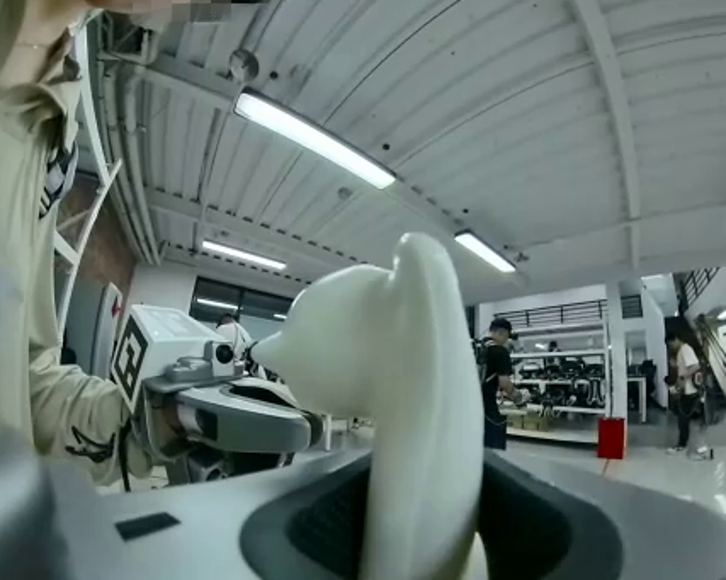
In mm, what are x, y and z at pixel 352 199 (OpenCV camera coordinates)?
(-129, -951, 2735)

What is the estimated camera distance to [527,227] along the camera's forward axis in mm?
2642

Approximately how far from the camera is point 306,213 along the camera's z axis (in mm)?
3064

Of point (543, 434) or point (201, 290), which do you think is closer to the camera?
point (543, 434)

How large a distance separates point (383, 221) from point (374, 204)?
0.30 meters

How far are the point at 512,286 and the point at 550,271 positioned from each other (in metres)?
0.74

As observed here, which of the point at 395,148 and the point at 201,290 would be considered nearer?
the point at 395,148

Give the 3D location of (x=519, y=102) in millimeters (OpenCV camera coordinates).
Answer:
(977, -1346, 1370)

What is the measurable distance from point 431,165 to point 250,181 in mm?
1810

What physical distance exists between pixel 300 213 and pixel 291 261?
112.5 centimetres

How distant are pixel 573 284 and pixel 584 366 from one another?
4.676 feet

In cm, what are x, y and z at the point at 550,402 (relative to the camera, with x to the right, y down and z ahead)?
(263.7, 162.0, 281.6)

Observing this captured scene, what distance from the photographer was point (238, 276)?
14.365 ft

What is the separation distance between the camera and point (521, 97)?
132.9 centimetres

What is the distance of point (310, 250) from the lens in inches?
146.45

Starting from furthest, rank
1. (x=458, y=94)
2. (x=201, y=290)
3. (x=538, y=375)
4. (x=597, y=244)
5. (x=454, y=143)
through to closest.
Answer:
1. (x=201, y=290)
2. (x=538, y=375)
3. (x=597, y=244)
4. (x=454, y=143)
5. (x=458, y=94)

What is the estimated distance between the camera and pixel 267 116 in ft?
4.72

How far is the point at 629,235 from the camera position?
2092mm

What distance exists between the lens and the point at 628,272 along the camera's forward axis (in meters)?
2.50

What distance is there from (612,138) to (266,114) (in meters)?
2.45

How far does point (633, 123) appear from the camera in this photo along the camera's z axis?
41.64 inches

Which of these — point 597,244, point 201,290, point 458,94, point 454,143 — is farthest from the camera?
point 201,290
